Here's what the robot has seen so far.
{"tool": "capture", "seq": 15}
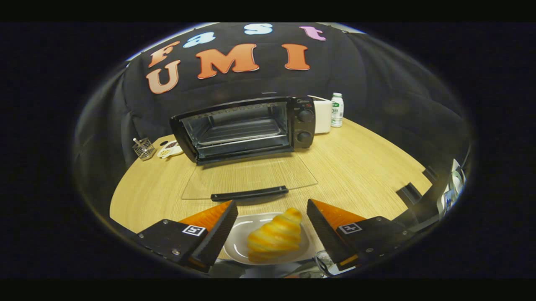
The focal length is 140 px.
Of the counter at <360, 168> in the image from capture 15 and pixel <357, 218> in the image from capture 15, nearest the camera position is pixel <357, 218> in the image from capture 15.
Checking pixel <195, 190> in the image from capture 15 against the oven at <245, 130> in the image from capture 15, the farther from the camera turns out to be the oven at <245, 130> in the image from capture 15.
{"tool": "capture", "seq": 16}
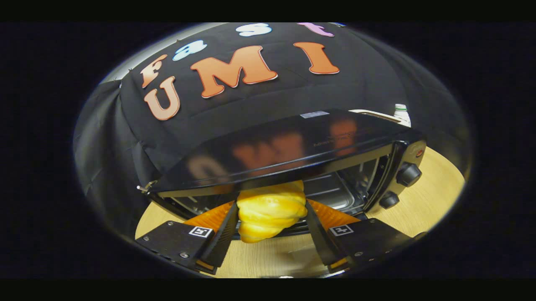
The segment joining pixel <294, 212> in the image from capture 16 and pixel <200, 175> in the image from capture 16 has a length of 11 centimeters.
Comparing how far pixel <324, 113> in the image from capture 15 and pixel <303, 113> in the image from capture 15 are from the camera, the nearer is pixel <303, 113> in the image from capture 15.
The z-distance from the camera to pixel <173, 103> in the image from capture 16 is 59 centimeters.
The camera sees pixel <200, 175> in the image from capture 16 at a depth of 13 centimeters.
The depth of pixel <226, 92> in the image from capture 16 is 59 centimeters.
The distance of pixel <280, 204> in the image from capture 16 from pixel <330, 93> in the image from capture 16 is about 68 centimeters.
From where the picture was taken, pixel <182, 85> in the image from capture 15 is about 64 centimeters away.
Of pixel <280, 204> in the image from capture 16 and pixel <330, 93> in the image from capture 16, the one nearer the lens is pixel <280, 204> in the image from capture 16.
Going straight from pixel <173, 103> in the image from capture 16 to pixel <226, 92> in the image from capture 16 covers 35 centimeters.
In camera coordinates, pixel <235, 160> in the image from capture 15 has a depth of 39 centimeters.
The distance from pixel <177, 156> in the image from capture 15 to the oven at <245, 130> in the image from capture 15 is 30 centimeters.
